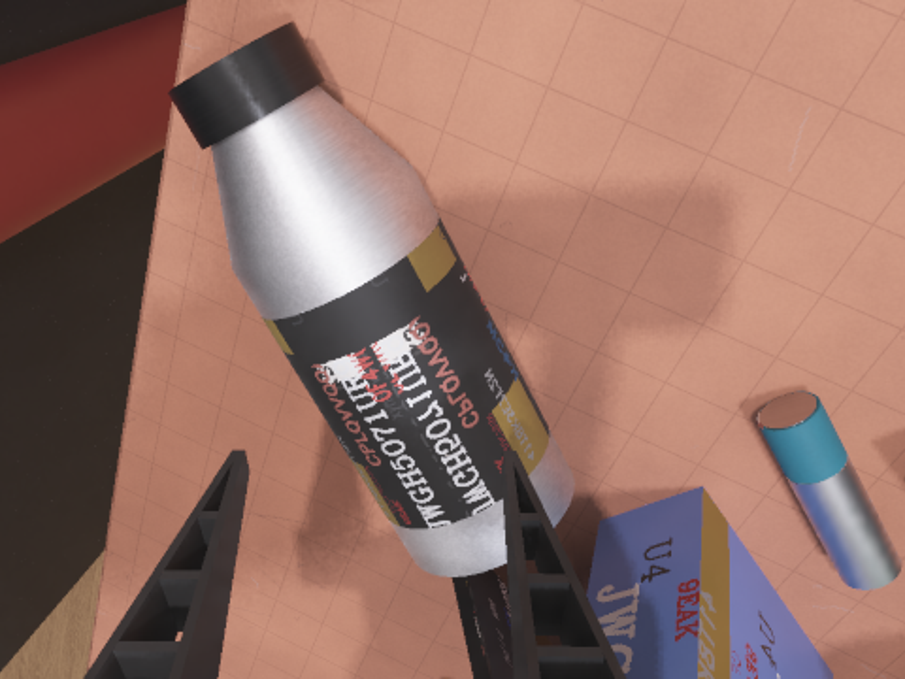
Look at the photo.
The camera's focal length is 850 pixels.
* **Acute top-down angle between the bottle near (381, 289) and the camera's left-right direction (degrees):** 62
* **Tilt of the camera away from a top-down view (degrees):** 34
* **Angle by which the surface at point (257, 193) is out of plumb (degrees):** 68
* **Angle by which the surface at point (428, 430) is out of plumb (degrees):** 66
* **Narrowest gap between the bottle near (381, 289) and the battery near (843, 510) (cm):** 4.4
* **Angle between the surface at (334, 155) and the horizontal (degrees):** 61
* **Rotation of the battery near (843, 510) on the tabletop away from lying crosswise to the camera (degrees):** 58
